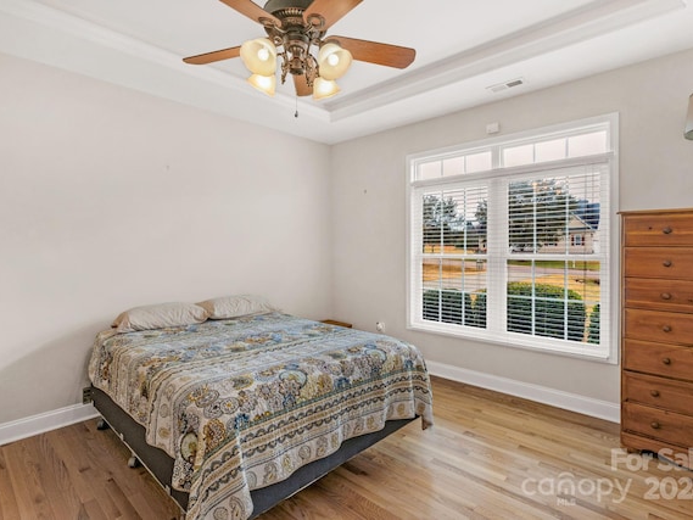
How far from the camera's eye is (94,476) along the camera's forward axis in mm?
2251

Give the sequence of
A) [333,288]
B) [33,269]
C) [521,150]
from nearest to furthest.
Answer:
[33,269], [521,150], [333,288]

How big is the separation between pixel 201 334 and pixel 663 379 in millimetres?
3041

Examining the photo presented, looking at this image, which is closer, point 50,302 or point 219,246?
point 50,302

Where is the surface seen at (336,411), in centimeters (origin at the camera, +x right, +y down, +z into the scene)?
(-5, 82, 210)

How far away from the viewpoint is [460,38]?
2.75 m

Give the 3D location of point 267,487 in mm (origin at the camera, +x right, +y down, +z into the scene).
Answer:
(-364, 1049, 1778)

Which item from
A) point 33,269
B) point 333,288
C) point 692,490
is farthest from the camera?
point 333,288

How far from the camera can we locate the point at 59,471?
7.59 ft

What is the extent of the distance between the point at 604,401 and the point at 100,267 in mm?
4083

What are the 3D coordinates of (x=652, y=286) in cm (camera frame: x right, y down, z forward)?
(185, 16, 233)

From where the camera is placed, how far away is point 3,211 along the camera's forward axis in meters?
2.67

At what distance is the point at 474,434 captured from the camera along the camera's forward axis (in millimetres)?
2721

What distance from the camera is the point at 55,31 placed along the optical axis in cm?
243

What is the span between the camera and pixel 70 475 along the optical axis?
89.4 inches

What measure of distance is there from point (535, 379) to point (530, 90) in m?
2.46

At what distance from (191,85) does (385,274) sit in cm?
265

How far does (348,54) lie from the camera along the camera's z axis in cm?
192

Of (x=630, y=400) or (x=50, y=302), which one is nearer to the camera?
(x=630, y=400)

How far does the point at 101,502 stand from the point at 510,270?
11.0ft

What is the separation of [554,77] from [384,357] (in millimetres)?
2524

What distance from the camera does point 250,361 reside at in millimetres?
2196

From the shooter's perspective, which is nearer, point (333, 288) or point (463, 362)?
point (463, 362)
